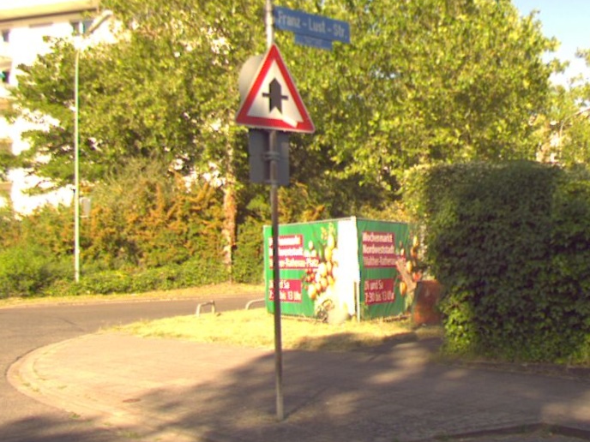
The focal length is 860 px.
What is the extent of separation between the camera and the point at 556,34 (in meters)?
22.3

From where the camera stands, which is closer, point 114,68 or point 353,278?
point 353,278

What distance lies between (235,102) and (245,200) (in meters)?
4.42

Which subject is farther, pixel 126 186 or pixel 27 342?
pixel 126 186

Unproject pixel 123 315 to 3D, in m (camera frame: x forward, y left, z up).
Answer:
(14.59, 2.84, -1.55)

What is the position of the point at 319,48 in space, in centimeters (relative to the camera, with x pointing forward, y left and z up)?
(2123, -64, 415)

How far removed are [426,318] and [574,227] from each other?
290 cm

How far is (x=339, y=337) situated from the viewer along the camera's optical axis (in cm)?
981

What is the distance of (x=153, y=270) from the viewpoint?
2991 centimetres

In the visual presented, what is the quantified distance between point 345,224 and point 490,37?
733 centimetres

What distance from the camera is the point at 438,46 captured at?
2391 cm

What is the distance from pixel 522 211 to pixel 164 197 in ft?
75.1

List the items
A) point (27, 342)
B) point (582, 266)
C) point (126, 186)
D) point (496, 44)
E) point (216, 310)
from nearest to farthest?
point (582, 266), point (27, 342), point (216, 310), point (496, 44), point (126, 186)

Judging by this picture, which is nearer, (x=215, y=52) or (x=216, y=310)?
(x=216, y=310)

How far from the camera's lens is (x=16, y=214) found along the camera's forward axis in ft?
111

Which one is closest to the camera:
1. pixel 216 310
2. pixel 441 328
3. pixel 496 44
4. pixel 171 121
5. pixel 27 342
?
pixel 441 328

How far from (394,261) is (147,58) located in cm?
1894

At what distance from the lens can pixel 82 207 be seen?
1206 inches

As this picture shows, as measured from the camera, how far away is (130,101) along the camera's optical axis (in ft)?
103

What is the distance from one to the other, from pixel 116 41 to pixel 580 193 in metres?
23.4

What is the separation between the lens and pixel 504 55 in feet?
68.1

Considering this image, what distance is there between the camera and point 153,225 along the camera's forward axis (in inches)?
1202

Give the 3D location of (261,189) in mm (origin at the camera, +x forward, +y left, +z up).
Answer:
(33652, 1240, 1193)
